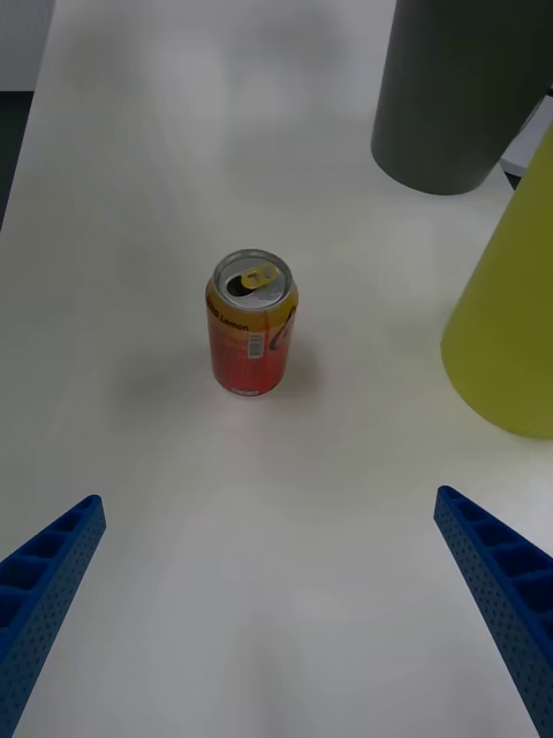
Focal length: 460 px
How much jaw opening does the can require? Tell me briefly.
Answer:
The can has a width of 60 millimeters.
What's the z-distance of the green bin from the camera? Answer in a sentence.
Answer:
The image puts the green bin at a depth of 334 millimeters.
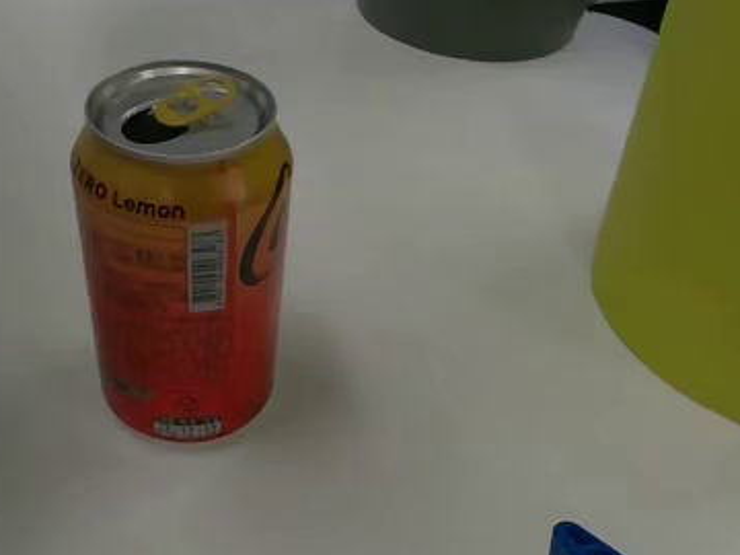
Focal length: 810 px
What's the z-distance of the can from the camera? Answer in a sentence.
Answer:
The image puts the can at a depth of 227 millimeters.
